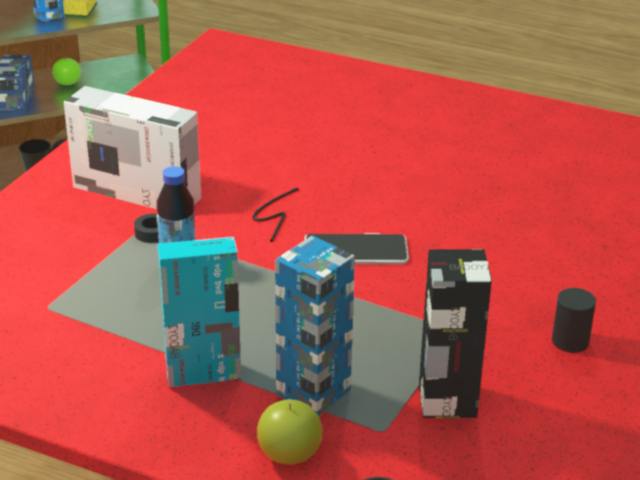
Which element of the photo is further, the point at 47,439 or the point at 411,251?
the point at 411,251

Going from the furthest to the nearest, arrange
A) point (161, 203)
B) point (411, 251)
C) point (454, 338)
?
point (411, 251), point (161, 203), point (454, 338)

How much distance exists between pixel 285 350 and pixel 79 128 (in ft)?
1.99

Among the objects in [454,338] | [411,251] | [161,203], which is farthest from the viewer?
[411,251]

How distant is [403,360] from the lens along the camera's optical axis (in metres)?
1.68

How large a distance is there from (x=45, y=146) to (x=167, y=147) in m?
1.28

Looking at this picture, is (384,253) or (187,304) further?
(384,253)

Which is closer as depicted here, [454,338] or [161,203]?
[454,338]

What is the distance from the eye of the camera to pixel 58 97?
3.05 meters

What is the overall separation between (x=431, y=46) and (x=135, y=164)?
2.47m

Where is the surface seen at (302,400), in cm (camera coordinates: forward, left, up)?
(159.0, 2.2, -20.1)

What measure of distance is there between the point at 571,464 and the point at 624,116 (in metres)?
0.92

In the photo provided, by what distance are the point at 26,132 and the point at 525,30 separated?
1.79 metres

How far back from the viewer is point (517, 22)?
14.607 feet

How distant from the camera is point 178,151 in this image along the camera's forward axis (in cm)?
190.9

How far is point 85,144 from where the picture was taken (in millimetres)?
1981

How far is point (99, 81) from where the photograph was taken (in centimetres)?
312.0

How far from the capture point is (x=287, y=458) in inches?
58.49

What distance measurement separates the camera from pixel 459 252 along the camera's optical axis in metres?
1.52

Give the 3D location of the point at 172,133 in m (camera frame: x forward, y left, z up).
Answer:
(1.896, 0.221, 0.159)

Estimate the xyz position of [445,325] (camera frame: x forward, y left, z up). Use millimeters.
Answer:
(1506, -149, -102)

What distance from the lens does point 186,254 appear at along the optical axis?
1529mm

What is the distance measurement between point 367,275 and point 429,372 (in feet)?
1.07
